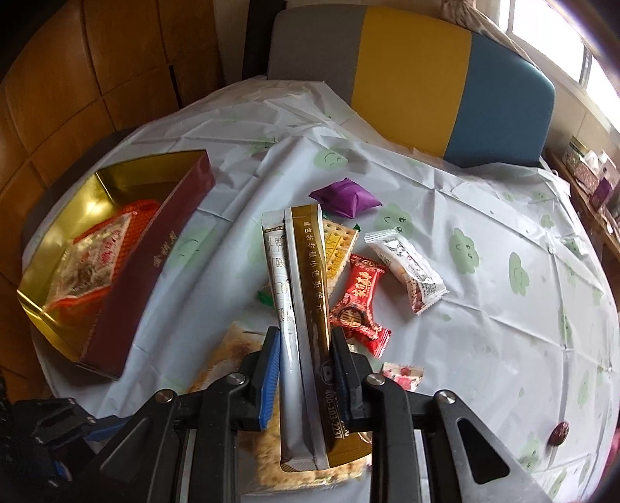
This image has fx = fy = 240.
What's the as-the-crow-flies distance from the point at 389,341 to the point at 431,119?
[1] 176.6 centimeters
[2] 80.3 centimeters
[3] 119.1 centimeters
[2] 80.3 centimeters
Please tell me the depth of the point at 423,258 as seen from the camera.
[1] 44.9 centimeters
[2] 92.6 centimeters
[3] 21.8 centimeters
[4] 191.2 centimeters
[3] 21.8 centimeters
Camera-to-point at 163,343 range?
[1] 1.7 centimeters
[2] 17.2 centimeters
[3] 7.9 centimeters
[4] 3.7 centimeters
[2] 17.2 centimeters
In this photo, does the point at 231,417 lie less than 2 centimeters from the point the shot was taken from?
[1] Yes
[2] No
[2] No
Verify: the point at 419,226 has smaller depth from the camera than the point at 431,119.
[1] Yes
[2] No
[1] Yes
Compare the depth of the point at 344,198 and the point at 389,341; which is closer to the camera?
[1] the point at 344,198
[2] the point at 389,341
[2] the point at 389,341
